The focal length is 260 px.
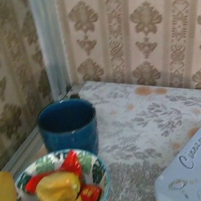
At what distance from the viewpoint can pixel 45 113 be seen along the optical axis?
1.400 feet

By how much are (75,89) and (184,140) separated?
316mm

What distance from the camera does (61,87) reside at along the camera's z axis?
67.4 centimetres

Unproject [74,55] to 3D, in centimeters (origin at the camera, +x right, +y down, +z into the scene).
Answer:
(-6.4, -11.1, 64.5)

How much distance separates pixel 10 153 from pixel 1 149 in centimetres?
2.7

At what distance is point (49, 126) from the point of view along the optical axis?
1.414ft

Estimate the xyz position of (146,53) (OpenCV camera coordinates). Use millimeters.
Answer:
(106, -109, 577)

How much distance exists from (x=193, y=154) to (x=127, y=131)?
0.582 ft

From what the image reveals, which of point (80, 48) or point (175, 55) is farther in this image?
point (80, 48)

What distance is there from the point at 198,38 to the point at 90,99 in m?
0.273

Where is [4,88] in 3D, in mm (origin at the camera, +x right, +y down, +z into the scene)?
(-176, -23, 504)

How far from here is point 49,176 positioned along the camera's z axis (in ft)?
1.174

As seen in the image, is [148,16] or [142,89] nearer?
[148,16]

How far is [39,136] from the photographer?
0.547 m

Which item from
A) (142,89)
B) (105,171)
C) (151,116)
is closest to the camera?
(105,171)

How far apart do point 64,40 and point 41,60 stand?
0.241 feet

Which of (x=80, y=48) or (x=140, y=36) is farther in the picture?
(x=80, y=48)

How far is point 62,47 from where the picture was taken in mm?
631

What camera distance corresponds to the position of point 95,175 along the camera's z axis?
367mm

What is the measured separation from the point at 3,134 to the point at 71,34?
0.872ft

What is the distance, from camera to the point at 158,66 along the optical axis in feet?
1.926

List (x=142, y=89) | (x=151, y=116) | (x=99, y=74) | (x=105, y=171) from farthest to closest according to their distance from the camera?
1. (x=99, y=74)
2. (x=142, y=89)
3. (x=151, y=116)
4. (x=105, y=171)

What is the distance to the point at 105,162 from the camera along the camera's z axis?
432 mm
